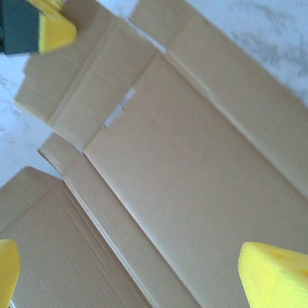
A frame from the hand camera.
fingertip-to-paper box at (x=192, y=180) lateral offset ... 6.5 centimeters to the right
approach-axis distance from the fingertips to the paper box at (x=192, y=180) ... 16.0 centimeters
